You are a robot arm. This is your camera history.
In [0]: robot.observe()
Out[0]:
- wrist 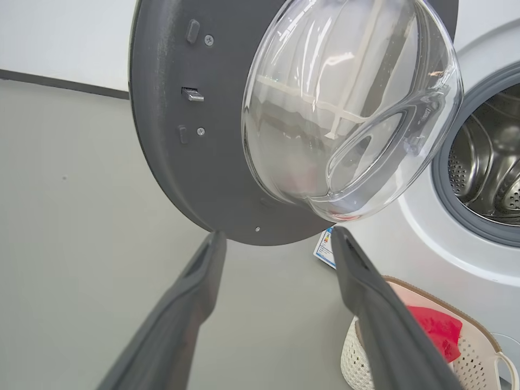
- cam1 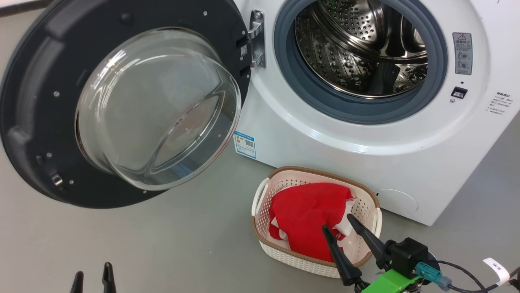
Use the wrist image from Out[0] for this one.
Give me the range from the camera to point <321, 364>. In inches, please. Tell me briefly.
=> The camera is 19.6 inches from point <321, 364>.
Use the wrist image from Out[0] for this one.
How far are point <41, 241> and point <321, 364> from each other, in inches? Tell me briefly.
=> Roughly 25.2 inches in a straight line.
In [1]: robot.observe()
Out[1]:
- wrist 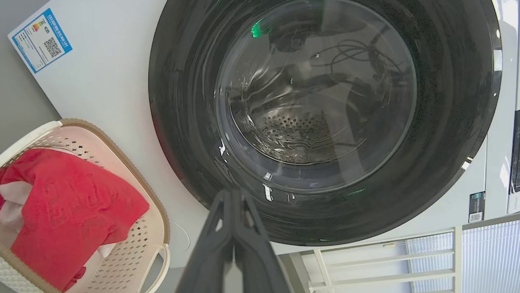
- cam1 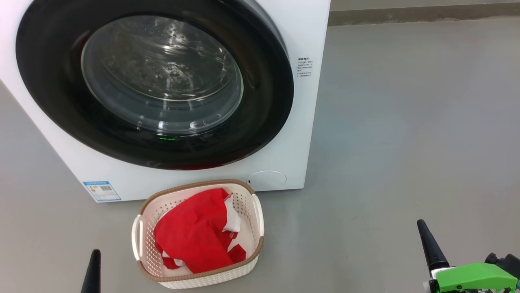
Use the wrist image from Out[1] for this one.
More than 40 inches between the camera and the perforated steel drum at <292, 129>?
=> No.
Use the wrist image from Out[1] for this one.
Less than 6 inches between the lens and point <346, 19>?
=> No.
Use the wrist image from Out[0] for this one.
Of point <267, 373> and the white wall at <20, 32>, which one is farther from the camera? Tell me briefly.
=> The white wall at <20, 32>, by depth.
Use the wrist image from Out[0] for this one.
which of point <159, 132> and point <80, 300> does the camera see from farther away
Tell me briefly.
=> Point <80, 300> is farther.
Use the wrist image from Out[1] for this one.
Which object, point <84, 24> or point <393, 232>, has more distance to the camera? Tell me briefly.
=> The more distant is point <393, 232>.
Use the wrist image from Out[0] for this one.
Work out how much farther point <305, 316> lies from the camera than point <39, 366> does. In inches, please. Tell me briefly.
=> Approximately 6.2 inches.
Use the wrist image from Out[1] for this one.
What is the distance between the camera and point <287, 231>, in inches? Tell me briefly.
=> That's 17.3 inches.
